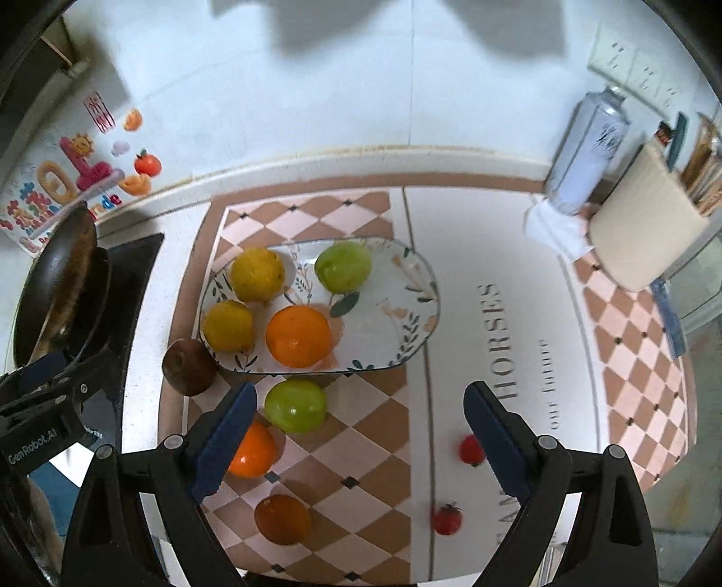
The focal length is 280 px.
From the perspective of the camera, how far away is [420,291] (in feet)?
0.97

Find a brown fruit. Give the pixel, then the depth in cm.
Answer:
(188,367), 24.7 cm

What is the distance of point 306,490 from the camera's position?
0.23m

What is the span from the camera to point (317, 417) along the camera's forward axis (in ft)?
0.76

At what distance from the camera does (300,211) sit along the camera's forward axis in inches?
15.03

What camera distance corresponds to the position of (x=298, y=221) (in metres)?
0.37

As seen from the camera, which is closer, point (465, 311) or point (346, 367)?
point (346, 367)

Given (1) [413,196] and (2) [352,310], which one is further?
(1) [413,196]

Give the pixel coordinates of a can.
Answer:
(587, 149)

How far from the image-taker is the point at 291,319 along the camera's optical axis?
0.818 feet

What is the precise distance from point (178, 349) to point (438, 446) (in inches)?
11.35

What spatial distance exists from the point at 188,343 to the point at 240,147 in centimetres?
29.5

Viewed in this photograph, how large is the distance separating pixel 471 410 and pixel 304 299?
0.25 metres

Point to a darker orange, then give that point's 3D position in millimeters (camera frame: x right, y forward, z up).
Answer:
(282,518), at (-67, 184, -185)

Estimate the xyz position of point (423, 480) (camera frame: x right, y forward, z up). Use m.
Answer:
(0.063, 0.232, -0.171)

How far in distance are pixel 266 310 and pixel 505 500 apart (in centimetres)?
34.4

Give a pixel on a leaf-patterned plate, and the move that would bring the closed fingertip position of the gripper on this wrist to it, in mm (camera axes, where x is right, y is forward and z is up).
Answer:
[406, 289], offset (51, 177, 55)

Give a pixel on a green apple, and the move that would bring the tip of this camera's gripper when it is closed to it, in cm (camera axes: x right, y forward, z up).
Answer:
(296,405), offset (-5.7, 10.0, -5.0)

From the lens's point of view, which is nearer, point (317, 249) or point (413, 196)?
point (317, 249)

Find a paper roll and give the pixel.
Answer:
[645,226]

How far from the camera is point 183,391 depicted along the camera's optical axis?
0.25 metres

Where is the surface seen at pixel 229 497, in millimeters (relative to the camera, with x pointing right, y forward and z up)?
(-145, 229, -211)

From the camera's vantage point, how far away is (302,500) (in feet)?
0.75
